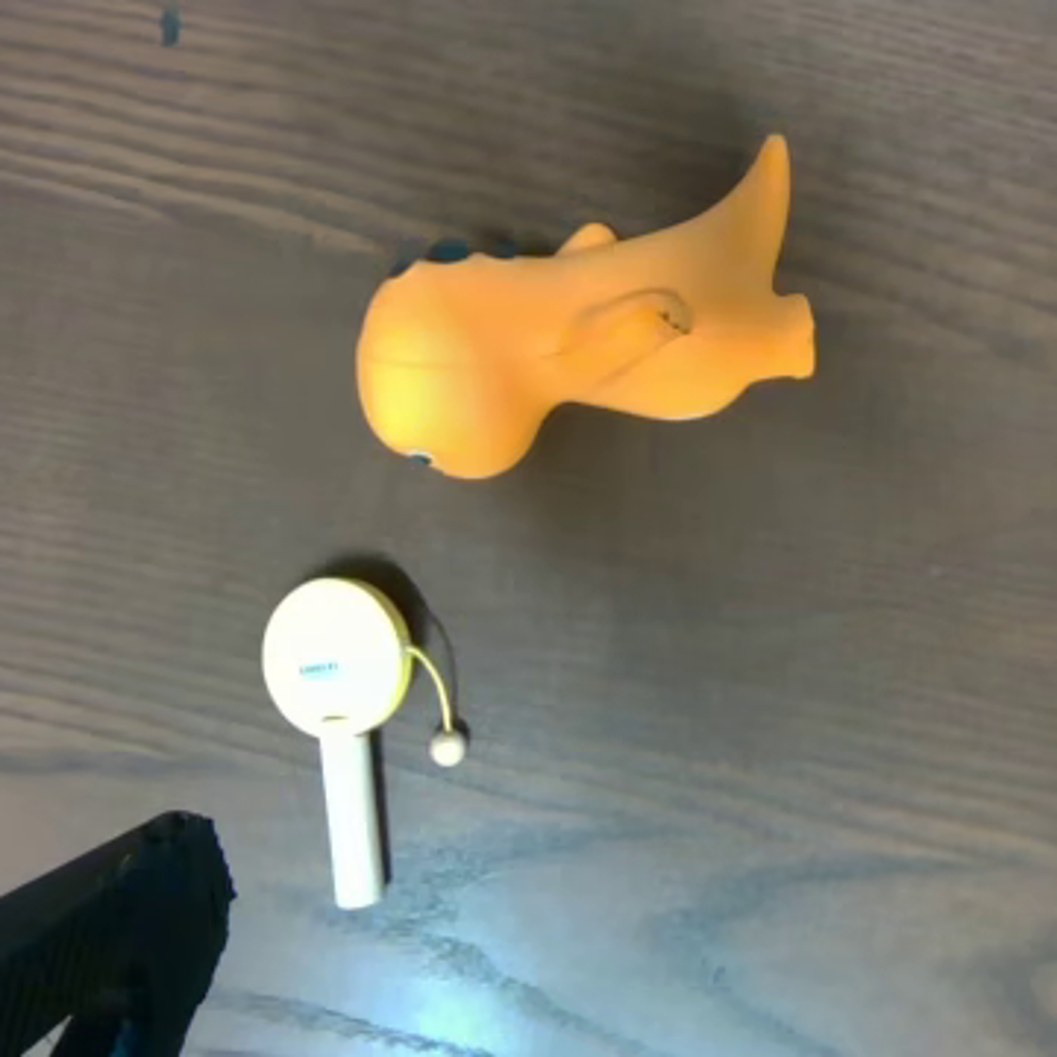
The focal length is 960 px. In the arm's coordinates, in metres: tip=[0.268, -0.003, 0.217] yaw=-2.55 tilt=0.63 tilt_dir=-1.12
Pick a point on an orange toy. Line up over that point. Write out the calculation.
Orange toy: at (644, 324)
Where the gripper would land: (589, 743)
Offset right in the image ≈ 0.010 m
Offset up in the image ≈ 0.116 m
Image right, in the arm's axes = (cos(yaw), sin(yaw)) = (cos(-2.55), sin(-2.55)) = (-0.830, -0.558)
Image up, in the arm's axes = (-sin(yaw), cos(yaw)) = (0.558, -0.830)
Move = offset right · image right + offset up · image up = 0.010 · (-0.830, -0.558) + 0.116 · (0.558, -0.830) = (0.056, -0.102) m
Target = tip + move = (0.268, -0.003) + (0.056, -0.102) = (0.324, -0.105) m
Distance to move = √(0.056² + (-0.102)²) = 0.116 m
Lined up before the move (within 0.02 m)? 0.116 ≥ 0.02, so no
